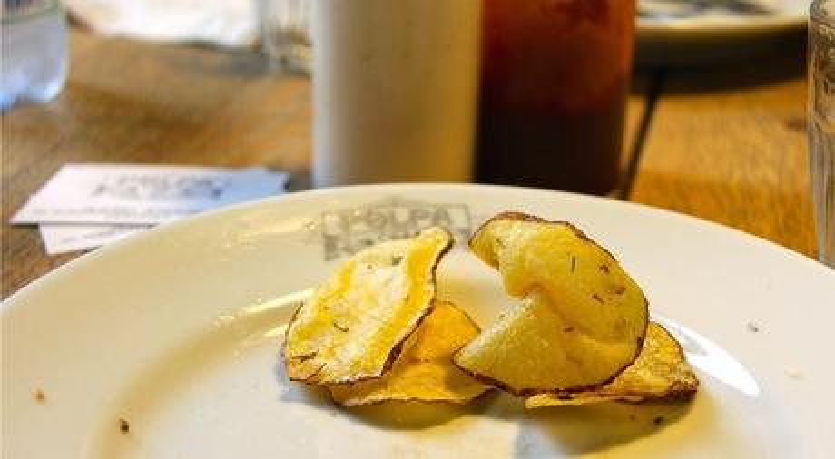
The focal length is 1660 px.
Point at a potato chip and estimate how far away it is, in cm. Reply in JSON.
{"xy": [554, 309], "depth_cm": 39.1}
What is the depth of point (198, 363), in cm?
42.0
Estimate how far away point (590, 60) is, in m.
0.54
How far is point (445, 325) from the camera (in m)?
0.43
